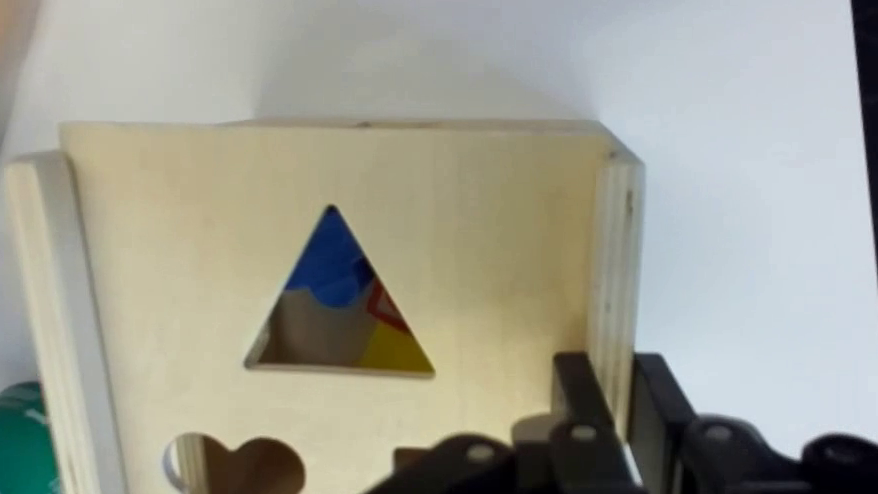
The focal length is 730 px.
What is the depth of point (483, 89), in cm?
27.9
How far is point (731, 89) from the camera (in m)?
0.27
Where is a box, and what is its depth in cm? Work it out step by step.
Pixel: (172, 211)
Opposite edges: (47, 399), (628, 393)
Apparent size = sqrt((628 - 47)^2 + (399 - 393)^2) = 581 px
Physical size: about 13.9 cm
Depth = focal length * physical size / apparent size = 730 * 13.9 / 581 = 17.5 cm
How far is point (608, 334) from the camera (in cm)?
15.9
